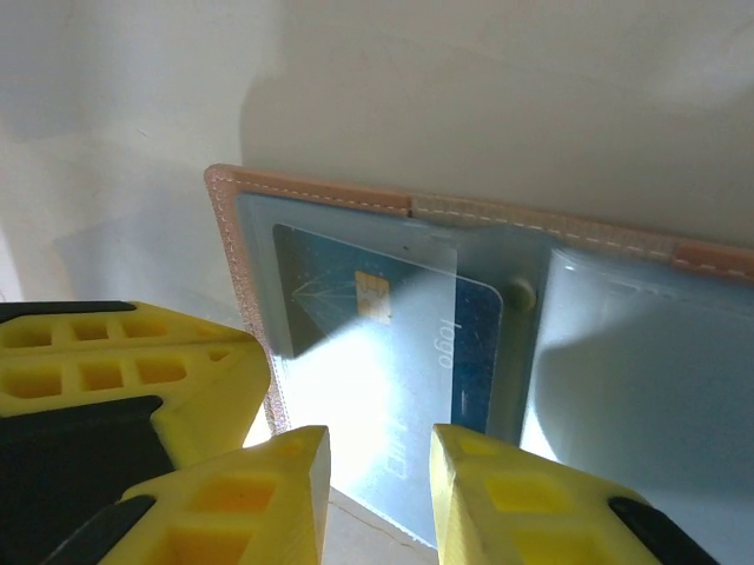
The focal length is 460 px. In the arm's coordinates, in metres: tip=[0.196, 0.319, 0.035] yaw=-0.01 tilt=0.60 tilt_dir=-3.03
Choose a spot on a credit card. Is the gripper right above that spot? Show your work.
Credit card: at (471, 336)
Spot straight below the gripper: (411, 411)
Offset right in the image: about 0.012 m
Offset up in the image: about 0.026 m
Image right, in the arm's axes = (cos(yaw), sin(yaw)) = (cos(-0.01), sin(-0.01)) = (1.000, -0.010)
Image up, in the arm's axes = (-sin(yaw), cos(yaw)) = (0.010, 1.000)
Move = offset right * image right + offset up * image up = 0.012 * (1.000, -0.010) + 0.026 * (0.010, 1.000) = (0.012, 0.026) m
New position = tip + move = (0.196, 0.319) + (0.012, 0.026) = (0.208, 0.345) m
Length of the move = sqrt(0.012^2 + 0.026^2) = 0.029 m
Lined up (within 0.02 m)? 0.029 >= 0.02, so no
